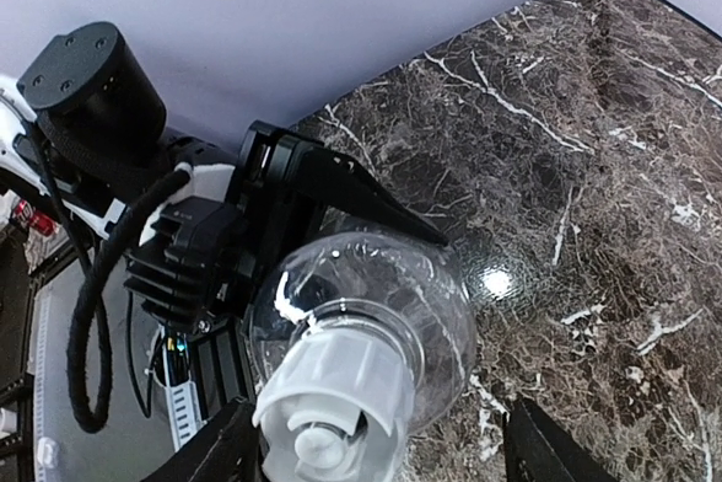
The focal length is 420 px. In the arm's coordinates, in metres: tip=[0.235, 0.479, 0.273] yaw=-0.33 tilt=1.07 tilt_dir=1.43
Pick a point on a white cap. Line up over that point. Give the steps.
White cap: pixel (334, 419)
Going straight down, the gripper lands at: (382, 422)
Error right in the image ≈ 0.001 m
Error up in the image ≈ -0.002 m
Image right, in the arm's axes = (cos(yaw), sin(yaw)) = (cos(-0.33), sin(-0.33)) = (0.946, -0.324)
Image up, in the arm's axes = (-sin(yaw), cos(yaw)) = (0.324, 0.946)
Move = error right * image right + error up * image up = 0.001 * (0.946, -0.324) + (-0.002) * (0.324, 0.946) = (0.000, -0.002) m
New position = tip + move = (0.235, 0.479) + (0.000, -0.002) = (0.235, 0.477) m
Distance to move = sqrt(0.000^2 + (-0.002)^2) = 0.002 m
Lined up before moving (within 0.02 m)? 0.002 < 0.02, so yes
